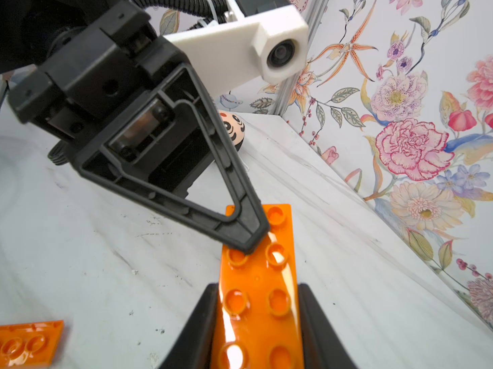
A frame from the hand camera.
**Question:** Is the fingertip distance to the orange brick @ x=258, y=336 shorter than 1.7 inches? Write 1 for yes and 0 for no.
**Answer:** 1

